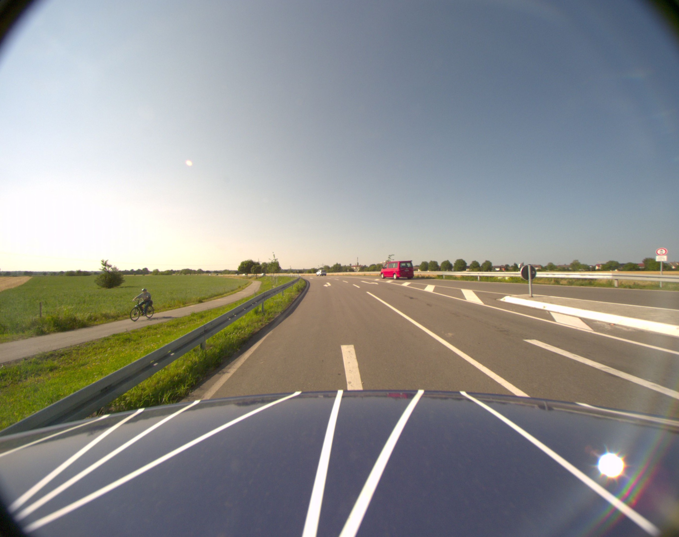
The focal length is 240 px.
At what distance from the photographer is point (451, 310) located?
28.1 feet

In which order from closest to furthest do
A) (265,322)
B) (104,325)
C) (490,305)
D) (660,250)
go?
(265,322) < (490,305) < (104,325) < (660,250)

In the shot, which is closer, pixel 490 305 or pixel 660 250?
pixel 490 305

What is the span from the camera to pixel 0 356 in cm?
694

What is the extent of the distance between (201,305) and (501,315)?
21.8 metres

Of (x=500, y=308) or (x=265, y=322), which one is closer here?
(x=265, y=322)

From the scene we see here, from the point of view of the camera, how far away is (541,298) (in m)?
10.1

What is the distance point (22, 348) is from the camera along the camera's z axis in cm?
797

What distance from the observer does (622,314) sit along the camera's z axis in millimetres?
6396

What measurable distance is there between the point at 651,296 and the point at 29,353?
73.7 ft

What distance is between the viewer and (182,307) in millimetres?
19667

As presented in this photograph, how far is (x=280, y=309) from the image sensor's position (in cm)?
959

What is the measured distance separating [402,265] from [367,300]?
13.3 metres

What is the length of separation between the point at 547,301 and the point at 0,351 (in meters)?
18.5

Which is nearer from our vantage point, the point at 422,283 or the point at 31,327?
the point at 31,327

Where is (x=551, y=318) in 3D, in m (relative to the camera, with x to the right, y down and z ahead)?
(5.99, 1.35, 6.79)

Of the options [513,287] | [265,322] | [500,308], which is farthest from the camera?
[513,287]

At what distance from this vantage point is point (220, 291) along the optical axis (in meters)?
33.5

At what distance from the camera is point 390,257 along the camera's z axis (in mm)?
45809

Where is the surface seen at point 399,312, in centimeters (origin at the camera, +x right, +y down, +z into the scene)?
(209, 147, 856)

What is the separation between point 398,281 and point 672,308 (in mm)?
16356

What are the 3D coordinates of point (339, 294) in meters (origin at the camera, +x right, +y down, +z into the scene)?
(-0.07, 1.41, 14.54)

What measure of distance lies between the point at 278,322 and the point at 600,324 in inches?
339
